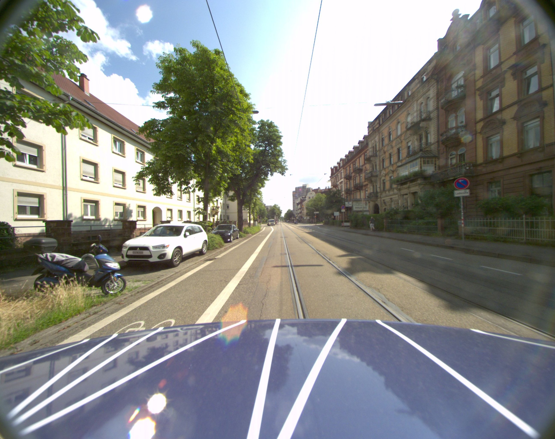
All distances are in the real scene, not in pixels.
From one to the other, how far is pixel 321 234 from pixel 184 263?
16123mm

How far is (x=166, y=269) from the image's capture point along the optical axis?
7.44 meters

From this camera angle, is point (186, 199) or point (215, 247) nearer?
point (215, 247)

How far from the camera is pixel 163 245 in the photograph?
689cm

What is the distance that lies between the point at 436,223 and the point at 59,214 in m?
26.6

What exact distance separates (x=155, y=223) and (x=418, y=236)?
27492 millimetres

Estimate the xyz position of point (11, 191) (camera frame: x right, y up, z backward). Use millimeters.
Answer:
(-14604, 1634, -10649)

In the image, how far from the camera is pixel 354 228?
30.0 m

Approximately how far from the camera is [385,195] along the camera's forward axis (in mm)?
32156

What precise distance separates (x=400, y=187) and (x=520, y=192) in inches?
442

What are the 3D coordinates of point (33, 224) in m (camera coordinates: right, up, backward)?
(-14.55, -0.18, -11.56)

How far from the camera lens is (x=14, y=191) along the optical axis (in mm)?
10754

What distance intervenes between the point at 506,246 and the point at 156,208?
2942cm

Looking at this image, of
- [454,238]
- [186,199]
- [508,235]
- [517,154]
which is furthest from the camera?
[186,199]

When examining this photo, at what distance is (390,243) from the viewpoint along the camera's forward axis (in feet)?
43.0

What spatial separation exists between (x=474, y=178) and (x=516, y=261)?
46.7ft

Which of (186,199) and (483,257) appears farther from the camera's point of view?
(186,199)

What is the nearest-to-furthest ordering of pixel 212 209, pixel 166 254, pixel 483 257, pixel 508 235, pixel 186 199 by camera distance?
1. pixel 166 254
2. pixel 483 257
3. pixel 508 235
4. pixel 186 199
5. pixel 212 209

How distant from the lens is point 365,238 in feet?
53.8

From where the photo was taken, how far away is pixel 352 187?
155ft

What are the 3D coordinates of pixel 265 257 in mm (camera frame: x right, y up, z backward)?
(-629, -1660, -9087)

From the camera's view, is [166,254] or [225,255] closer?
[166,254]

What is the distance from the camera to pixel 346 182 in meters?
51.1
